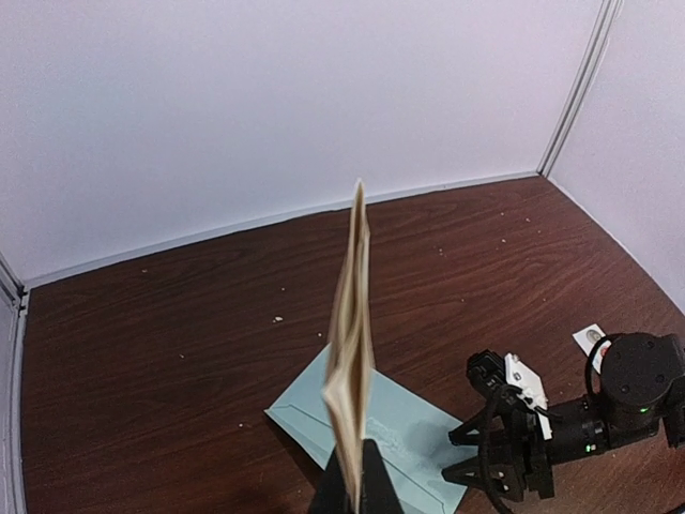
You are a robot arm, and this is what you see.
Question: From the camera's point of view, how much farther is the spot at pixel [487, 303] than the spot at pixel [145, 373]?
Answer: 13.9 centimeters

Question: how far away is the spot at pixel [424, 228] from the camera in this shot
Answer: 59.5 centimeters

Question: Given the spot at pixel [513, 455] and the spot at pixel [150, 131], return the one closer to the camera.
Answer: the spot at pixel [513, 455]

Question: I need the actual distance from the spot at pixel [524, 162] to the spot at pixel [424, 228], not the on-screen one.
Answer: 42.7 centimeters

Question: Judging from the image, how far is the spot at pixel [145, 373] from the spot at pixel [298, 189]?
Answer: 36.1 centimeters

Question: what's the real distance the spot at pixel [150, 131] to the spot at pixel [487, 303]
Answer: 51.9 centimeters

Question: At what distance from the camera does the spot at pixel [298, 189] appear?
Answer: 57.1 centimeters

Question: Could you estimate how far the spot at pixel [524, 162] is from the camera?
Answer: 80.8 centimeters

